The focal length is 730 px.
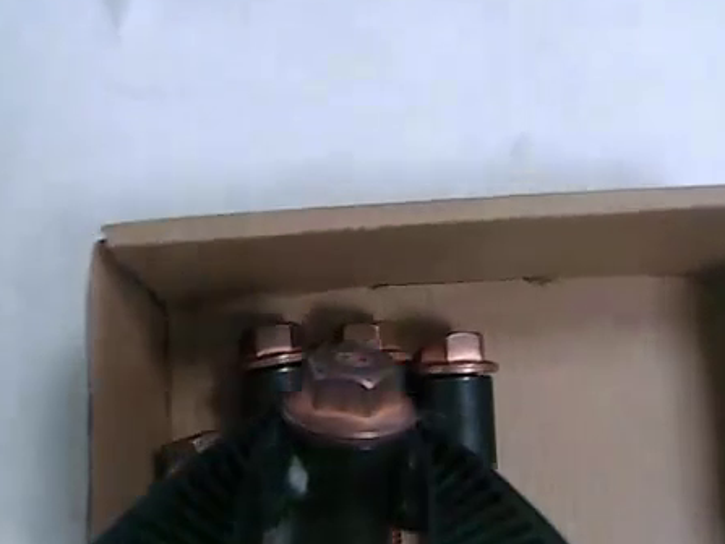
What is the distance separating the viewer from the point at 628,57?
0.201 m

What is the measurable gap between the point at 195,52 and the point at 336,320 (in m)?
0.081

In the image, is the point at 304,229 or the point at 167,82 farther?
the point at 167,82

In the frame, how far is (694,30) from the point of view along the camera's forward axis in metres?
0.203

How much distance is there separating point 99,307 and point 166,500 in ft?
0.166

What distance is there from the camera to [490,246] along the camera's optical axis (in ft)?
0.512

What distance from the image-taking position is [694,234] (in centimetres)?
15.3

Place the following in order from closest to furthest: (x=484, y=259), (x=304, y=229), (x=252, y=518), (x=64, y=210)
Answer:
1. (x=252, y=518)
2. (x=304, y=229)
3. (x=484, y=259)
4. (x=64, y=210)

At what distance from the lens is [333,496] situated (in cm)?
11.9

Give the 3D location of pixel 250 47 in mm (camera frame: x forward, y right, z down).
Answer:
(199, -30, -59)

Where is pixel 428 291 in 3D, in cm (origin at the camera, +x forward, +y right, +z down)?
(18.4, 1.7, 0.5)

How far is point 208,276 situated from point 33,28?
9.3cm

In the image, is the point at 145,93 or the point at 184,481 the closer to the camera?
the point at 184,481

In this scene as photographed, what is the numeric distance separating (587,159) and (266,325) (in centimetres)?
9.5

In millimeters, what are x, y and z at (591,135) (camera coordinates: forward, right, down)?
(196, 60, -36)

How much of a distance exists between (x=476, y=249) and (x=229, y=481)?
0.076 metres

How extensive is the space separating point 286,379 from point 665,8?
145 mm

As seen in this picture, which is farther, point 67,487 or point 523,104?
point 523,104

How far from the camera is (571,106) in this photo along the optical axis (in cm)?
19.7

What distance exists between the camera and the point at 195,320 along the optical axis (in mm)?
181

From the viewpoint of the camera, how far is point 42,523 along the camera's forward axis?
0.563 ft

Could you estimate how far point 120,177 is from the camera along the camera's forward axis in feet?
0.626

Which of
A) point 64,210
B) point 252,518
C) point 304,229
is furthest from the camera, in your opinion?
point 64,210
